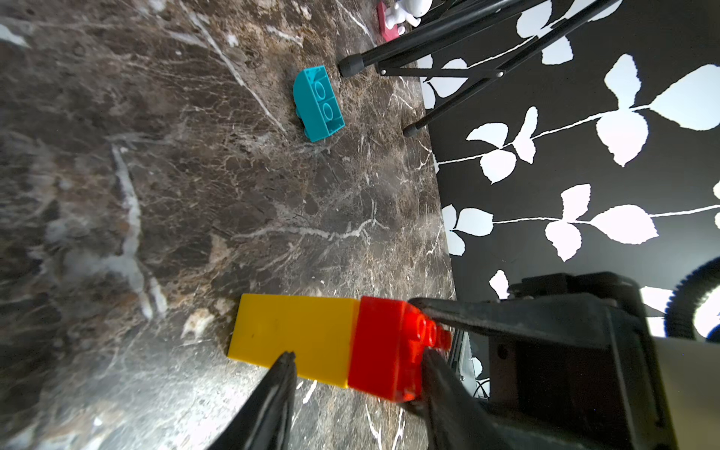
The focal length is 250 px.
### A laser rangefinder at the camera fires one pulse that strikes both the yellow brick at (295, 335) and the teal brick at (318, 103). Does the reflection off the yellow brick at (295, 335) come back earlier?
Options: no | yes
yes

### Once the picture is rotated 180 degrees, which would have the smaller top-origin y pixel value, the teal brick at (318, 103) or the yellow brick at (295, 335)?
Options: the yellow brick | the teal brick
the yellow brick

